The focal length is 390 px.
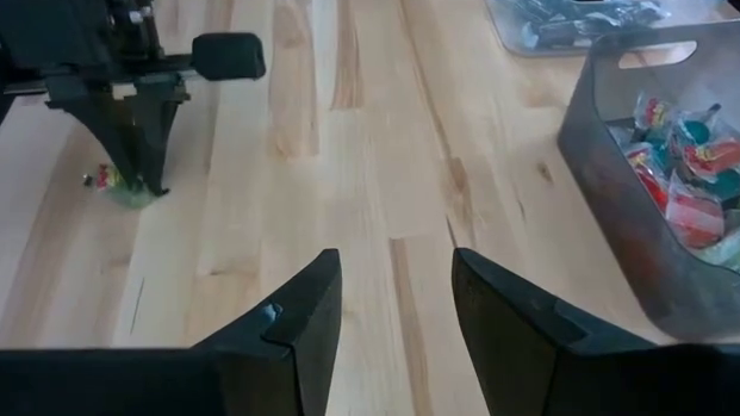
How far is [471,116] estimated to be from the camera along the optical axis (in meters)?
0.33

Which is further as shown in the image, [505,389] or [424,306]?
[424,306]

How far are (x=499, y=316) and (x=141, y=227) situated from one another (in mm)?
275

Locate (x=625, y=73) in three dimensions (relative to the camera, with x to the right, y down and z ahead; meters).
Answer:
(0.187, -0.099, 0.281)

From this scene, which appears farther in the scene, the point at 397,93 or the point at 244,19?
the point at 244,19

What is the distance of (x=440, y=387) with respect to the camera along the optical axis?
0.723ft

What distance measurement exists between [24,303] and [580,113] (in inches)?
15.56

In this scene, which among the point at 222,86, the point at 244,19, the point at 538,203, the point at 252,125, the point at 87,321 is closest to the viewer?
the point at 87,321

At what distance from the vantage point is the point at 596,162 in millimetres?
266

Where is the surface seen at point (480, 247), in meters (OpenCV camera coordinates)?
(0.076, 0.027, 0.266)

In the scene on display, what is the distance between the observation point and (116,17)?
0.22 meters

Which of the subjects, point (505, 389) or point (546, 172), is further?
point (546, 172)

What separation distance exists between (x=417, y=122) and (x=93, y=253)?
0.26 m

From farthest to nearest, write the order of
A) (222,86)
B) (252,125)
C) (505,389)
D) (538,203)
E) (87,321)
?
(222,86) > (252,125) > (538,203) > (87,321) > (505,389)

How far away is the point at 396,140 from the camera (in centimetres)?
31.7

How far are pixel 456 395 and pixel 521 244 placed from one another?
10.8 cm

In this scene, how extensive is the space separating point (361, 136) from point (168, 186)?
0.509ft

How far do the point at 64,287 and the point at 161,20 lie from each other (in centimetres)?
29.9

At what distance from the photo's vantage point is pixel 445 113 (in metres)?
0.33

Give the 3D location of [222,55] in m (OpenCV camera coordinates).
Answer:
(-0.096, -0.099, 0.250)

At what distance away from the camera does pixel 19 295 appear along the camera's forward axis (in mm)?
251

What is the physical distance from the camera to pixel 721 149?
271 mm

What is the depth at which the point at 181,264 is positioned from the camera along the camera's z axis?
26.2 cm
